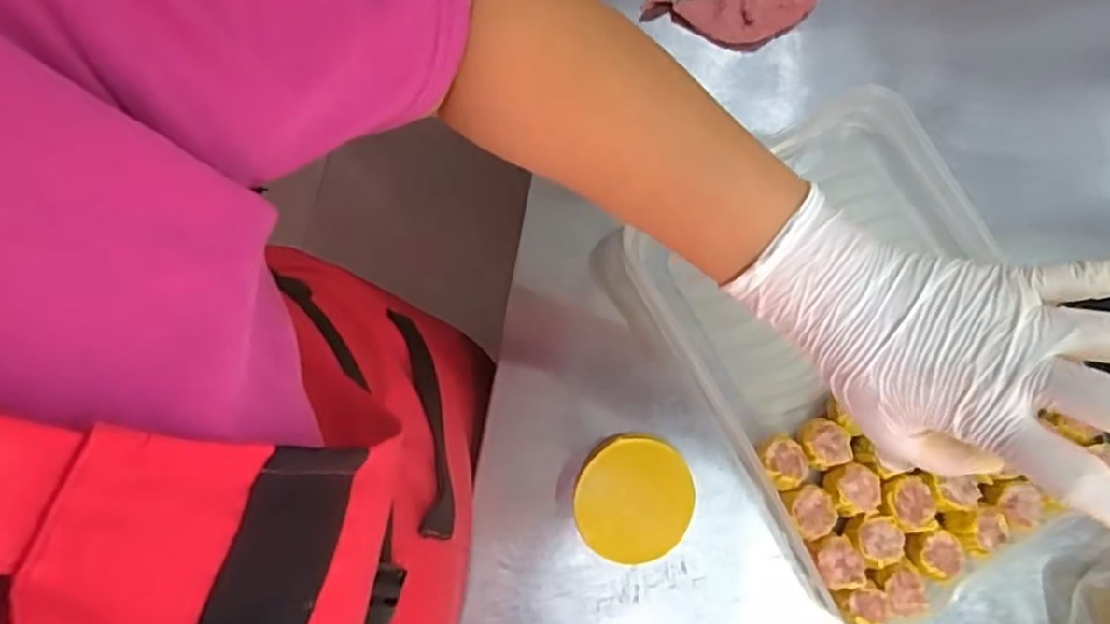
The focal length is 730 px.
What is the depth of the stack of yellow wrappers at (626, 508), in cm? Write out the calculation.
Opposite edges: (633, 435), (633, 566)
Real size ≈ 8.1 cm
Size in the image = 566 - 435 = 131 px
Distance from the camera = focal length * real size / size in the image = 730 * 8.1 / 131 = 45.1 cm
